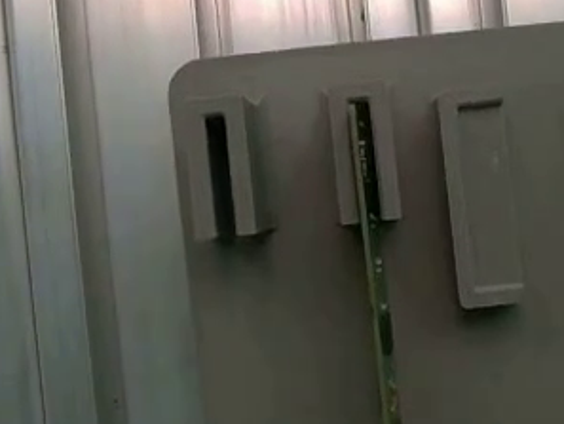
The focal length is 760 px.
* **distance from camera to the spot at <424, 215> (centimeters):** 20.5
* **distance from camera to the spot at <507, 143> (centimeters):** 20.2
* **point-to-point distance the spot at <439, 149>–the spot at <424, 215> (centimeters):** 1.9
